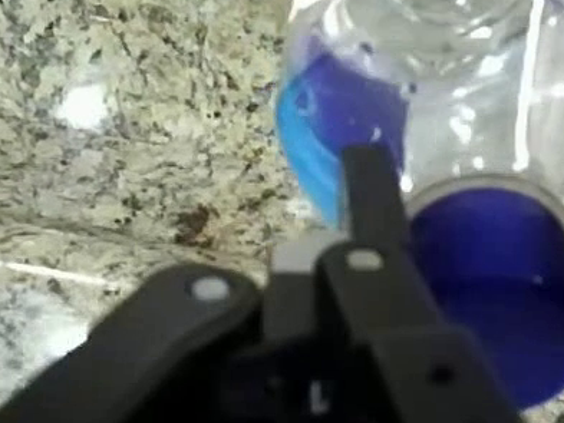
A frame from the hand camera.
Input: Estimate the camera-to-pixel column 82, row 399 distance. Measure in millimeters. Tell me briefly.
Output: It's roughly 103 millimetres from the lens.
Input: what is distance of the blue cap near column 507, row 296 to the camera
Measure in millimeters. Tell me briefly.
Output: 154 millimetres or so.
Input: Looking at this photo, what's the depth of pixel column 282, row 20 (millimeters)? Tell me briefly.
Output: I'd say 483 millimetres.
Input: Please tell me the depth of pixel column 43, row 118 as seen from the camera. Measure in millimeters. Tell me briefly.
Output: I'd estimate 532 millimetres.
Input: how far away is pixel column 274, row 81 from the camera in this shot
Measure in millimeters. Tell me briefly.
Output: About 503 millimetres from the camera.
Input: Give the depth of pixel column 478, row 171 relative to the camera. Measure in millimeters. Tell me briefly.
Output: 174 millimetres, roughly.
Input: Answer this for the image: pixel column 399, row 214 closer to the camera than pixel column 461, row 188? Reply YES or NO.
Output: YES
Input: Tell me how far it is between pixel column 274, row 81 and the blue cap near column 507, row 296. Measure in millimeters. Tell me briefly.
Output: About 359 millimetres, straight-line.
